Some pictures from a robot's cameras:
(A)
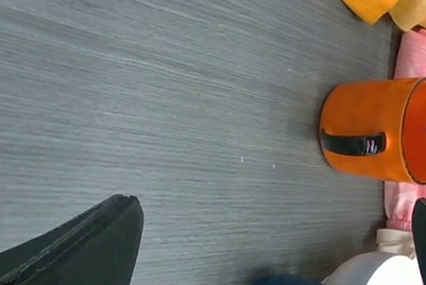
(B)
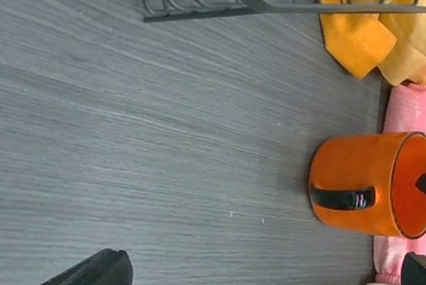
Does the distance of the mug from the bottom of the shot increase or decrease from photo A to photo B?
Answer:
decrease
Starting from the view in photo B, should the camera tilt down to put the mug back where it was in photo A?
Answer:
yes
